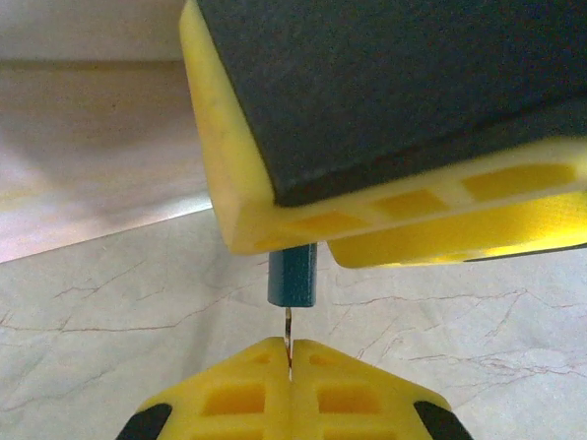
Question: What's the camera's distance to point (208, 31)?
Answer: Around 51 mm.

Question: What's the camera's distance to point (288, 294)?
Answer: Around 87 mm.

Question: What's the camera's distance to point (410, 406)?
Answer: Around 63 mm.

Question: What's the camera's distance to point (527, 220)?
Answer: Around 75 mm.

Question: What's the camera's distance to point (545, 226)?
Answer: Around 74 mm.

